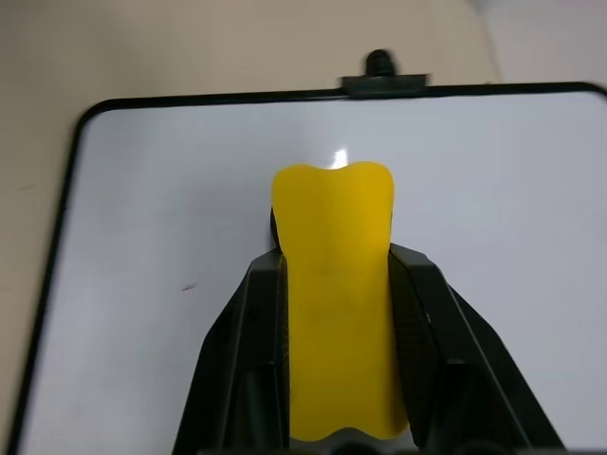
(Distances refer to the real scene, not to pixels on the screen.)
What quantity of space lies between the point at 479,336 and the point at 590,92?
0.118 m

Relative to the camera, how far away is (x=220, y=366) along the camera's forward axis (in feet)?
0.204

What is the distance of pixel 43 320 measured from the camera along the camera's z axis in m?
0.099

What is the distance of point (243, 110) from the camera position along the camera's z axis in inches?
4.93

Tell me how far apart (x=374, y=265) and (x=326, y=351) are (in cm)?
2.3

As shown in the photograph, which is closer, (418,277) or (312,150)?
(418,277)

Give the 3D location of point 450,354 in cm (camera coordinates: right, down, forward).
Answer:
(2.5, 2.1, 6.2)

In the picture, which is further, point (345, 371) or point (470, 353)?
point (345, 371)

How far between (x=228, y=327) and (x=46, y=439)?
0.203 feet

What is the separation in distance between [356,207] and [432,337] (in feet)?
0.138

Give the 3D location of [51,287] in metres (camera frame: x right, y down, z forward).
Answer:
(-0.069, 0.017, 0.103)

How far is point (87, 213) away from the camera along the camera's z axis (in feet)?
0.364

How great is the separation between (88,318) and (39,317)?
1.3cm

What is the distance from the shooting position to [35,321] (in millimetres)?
99

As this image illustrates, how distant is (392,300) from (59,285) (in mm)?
90

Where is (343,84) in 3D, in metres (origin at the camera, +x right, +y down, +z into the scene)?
(0.016, -0.050, 0.131)

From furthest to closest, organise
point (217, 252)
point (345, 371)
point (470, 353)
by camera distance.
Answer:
point (217, 252) → point (345, 371) → point (470, 353)

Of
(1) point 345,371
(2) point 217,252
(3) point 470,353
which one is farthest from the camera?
(2) point 217,252

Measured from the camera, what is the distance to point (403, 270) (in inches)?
3.20

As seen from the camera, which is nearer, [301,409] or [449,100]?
[301,409]

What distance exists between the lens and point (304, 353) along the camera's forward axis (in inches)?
3.34

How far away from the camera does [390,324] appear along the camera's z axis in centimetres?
8.7

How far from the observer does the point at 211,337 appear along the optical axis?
0.067 metres
